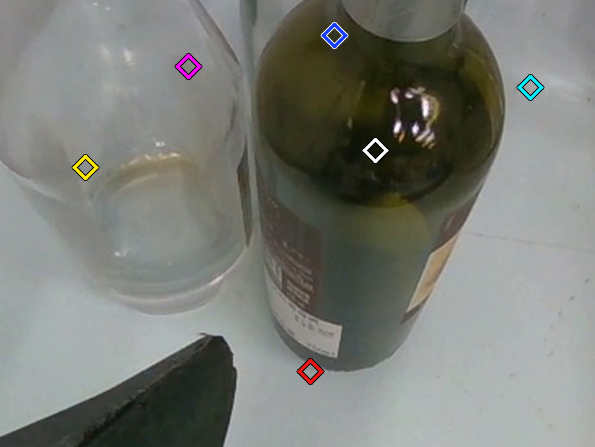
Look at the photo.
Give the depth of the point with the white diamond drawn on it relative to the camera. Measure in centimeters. 18.2 cm.
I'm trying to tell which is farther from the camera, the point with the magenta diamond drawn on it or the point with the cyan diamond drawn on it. The point with the cyan diamond drawn on it.
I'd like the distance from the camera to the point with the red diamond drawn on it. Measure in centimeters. 35.4 cm.
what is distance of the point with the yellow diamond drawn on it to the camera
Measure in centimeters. 25.7 cm.
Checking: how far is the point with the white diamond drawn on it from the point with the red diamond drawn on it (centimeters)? 19.6 cm.
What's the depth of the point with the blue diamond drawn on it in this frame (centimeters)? 17.7 cm.
